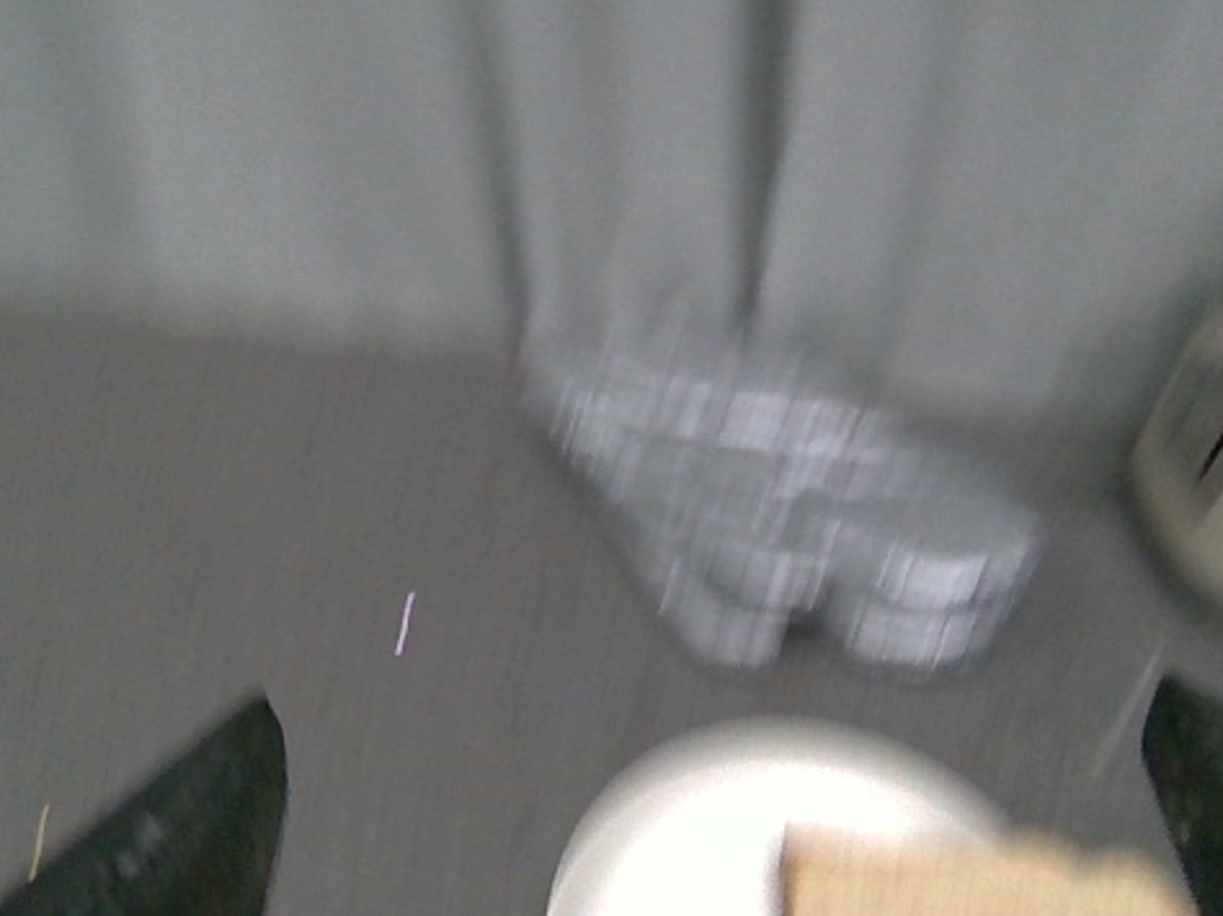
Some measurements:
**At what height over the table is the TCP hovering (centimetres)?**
I'd estimate 26.7 centimetres.

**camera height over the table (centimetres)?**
The camera is at 34.5 centimetres.

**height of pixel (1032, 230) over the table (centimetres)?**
It's 11.4 centimetres up.

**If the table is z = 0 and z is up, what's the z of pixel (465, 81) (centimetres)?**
Its height is 16.0 centimetres.

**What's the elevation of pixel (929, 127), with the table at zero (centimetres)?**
It's 16.4 centimetres up.

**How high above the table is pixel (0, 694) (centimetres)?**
It's 0.0 centimetres up.

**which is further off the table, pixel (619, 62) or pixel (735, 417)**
Pixel (619, 62) is higher.

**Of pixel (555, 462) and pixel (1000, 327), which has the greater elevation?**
Pixel (1000, 327) is higher.

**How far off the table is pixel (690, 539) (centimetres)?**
Its height is 3.7 centimetres.

